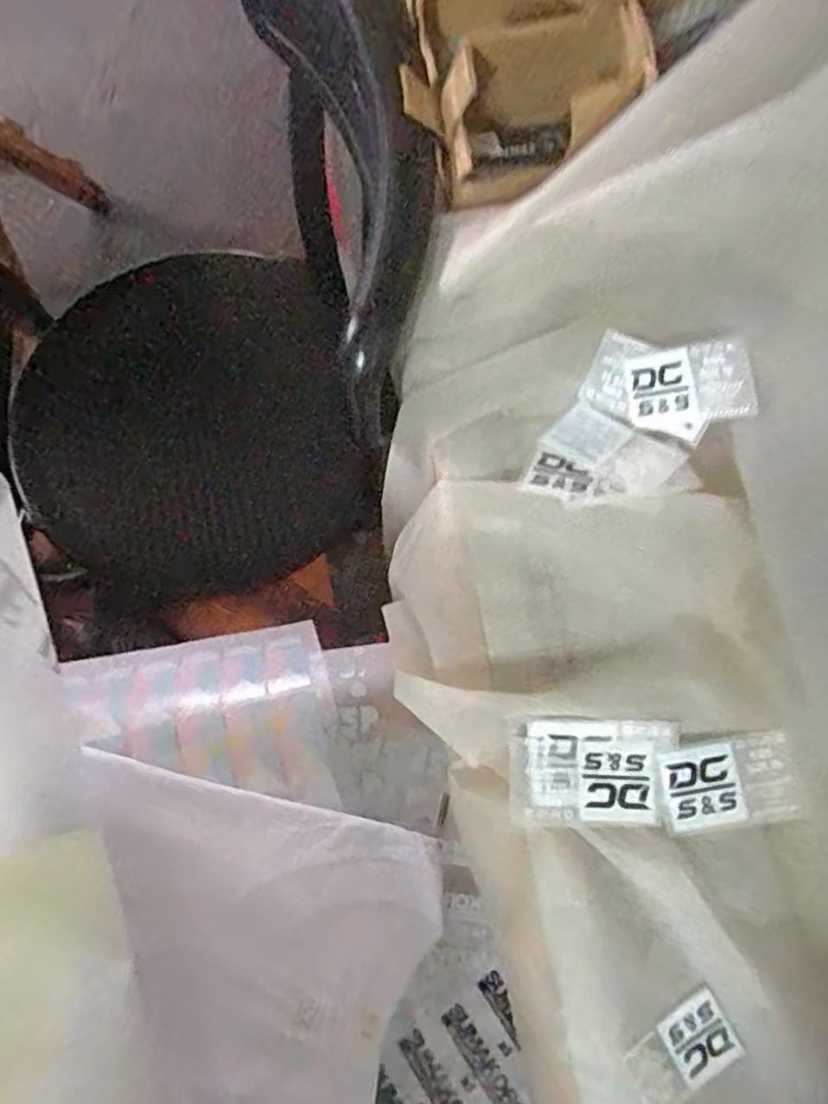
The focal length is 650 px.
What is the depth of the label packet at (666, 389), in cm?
33.7
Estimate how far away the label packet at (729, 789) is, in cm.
31.2
